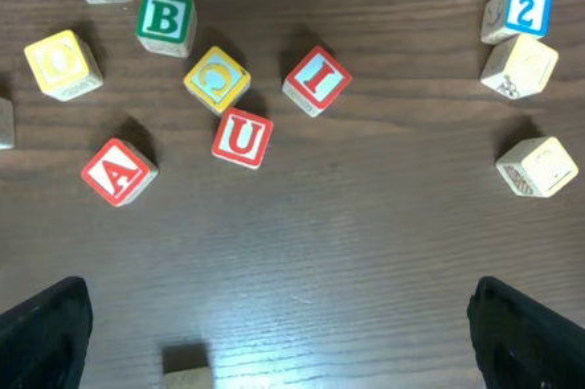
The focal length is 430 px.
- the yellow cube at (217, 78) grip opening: 3 cm
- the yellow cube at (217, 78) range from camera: 26 cm
